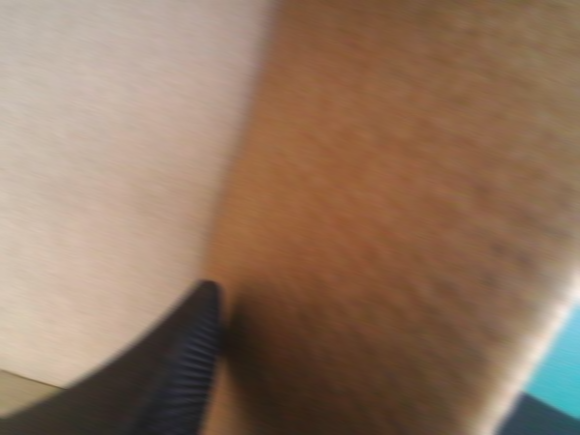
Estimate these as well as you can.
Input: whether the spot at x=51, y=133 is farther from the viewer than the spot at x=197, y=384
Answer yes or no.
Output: Yes
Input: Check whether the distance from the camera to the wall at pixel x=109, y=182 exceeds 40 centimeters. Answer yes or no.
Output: No
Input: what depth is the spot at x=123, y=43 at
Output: Approx. 14.8 centimeters
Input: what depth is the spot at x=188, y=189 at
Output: Approx. 16.3 centimeters
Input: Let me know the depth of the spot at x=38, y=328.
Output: Approx. 18.3 centimeters
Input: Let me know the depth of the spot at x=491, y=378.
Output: Approx. 5.8 centimeters
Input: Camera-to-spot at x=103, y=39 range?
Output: Approx. 14.8 centimeters
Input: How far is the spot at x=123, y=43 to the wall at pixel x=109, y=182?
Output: Approx. 4.9 centimeters
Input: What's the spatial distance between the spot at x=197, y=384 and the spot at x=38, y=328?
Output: Approx. 12.0 centimeters
